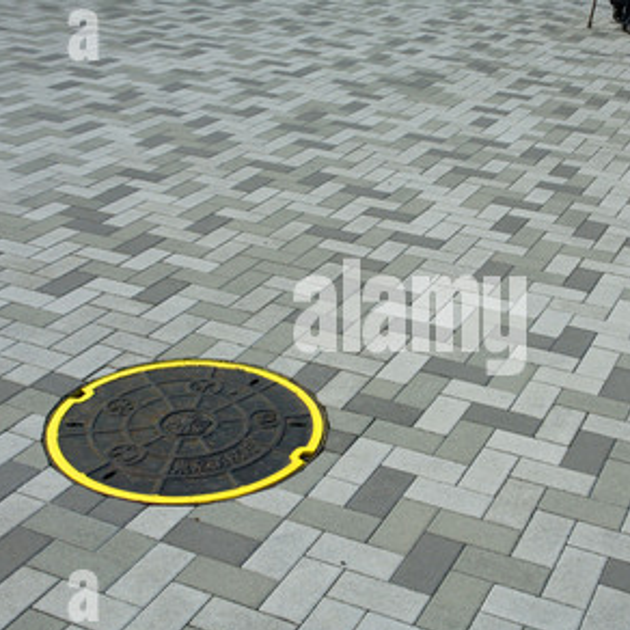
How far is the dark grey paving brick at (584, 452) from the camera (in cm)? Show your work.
Opposite edges: (596, 433), (579, 472)
Real size ≈ 18.1 cm
Size in pixels = √((596 − 579)² + (472 − 433)²) = 43 px
Focal length ≈ 1060 px
Depth = focal length × real size / size in pixels = 1060 × 18.1 / 43 = 446.2 cm
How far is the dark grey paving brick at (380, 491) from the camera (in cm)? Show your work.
Opposite edges: (346, 507), (414, 477)
Real size ≈ 29.2 cm
Size in pixels = √((414 − 346)² + (507 − 477)²) = 74 px
Depth = focal length × real size / size in pixels = 1060 × 29.2 / 74 = 418.3 cm
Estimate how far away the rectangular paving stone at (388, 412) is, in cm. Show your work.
Opposite edges: (349, 401), (418, 418)
Real size ≈ 31.7 cm
Size in pixels = √((418 − 349)² + (418 − 401)²) = 71 px
Depth = focal length × real size / size in pixels = 1060 × 31.7 / 71 = 473.3 cm
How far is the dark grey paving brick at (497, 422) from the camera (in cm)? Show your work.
Opposite edges: (466, 411), (538, 428)
Real size ≈ 33.3 cm
Size in pixels = √((538 − 466)² + (428 − 411)²) = 74 px
Depth = focal length × real size / size in pixels = 1060 × 33.3 / 74 = 477.0 cm
